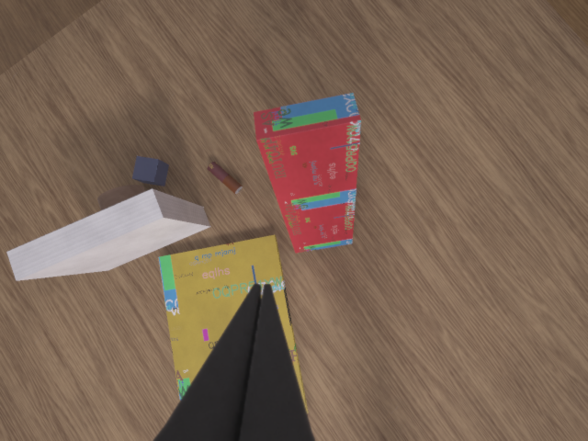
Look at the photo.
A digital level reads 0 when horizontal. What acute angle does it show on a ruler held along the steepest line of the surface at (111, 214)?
0°
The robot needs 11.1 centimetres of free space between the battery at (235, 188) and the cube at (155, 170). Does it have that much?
no
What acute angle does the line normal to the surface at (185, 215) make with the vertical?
90°
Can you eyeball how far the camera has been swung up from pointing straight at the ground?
6°
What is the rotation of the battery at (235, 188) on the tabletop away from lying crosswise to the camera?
42°
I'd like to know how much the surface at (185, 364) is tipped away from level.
0°
